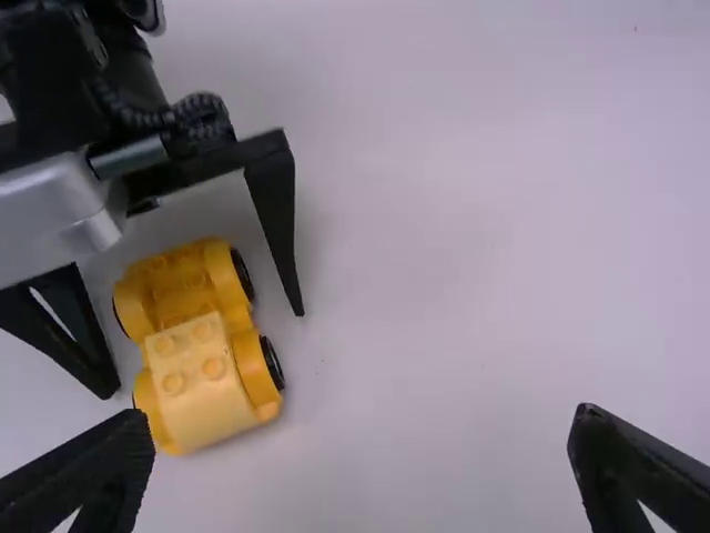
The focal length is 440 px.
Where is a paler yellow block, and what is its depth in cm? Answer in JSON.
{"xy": [211, 380], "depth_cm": 17.3}
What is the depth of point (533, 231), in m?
0.24
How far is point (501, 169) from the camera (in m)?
0.26
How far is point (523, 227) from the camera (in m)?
0.24
